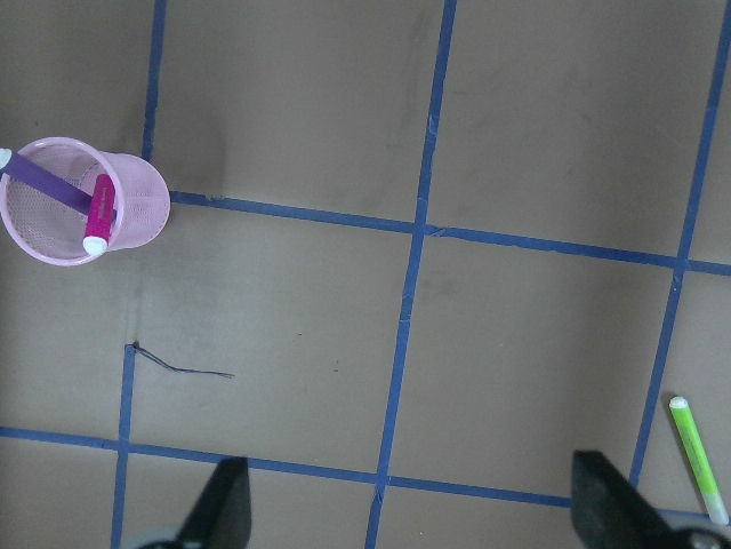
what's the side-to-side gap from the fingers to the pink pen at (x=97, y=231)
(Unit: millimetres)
Left: 196 millimetres.
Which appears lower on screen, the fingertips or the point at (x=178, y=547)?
The point at (x=178, y=547).
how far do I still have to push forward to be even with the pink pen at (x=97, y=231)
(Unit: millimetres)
203 millimetres.
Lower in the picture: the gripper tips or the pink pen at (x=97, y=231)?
The gripper tips.
